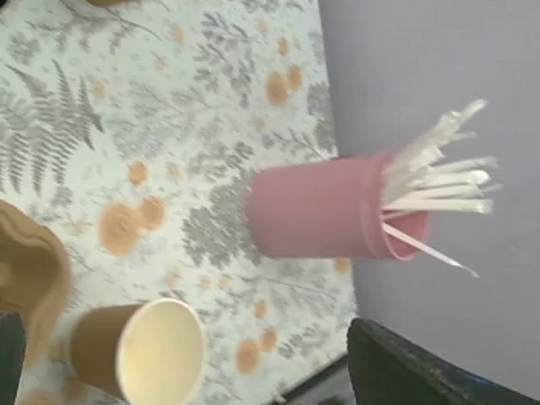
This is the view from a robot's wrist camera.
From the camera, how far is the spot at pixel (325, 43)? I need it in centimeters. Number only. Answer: 83.6
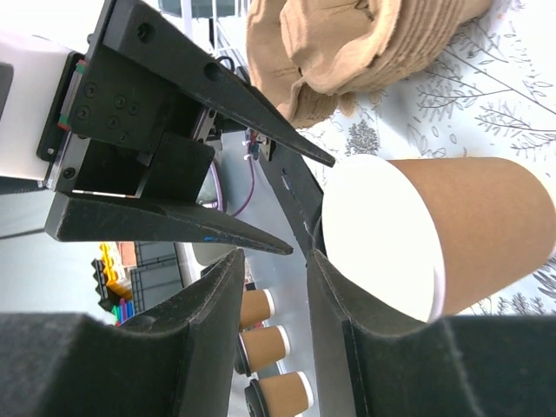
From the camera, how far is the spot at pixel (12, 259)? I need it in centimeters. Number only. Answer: 269.6
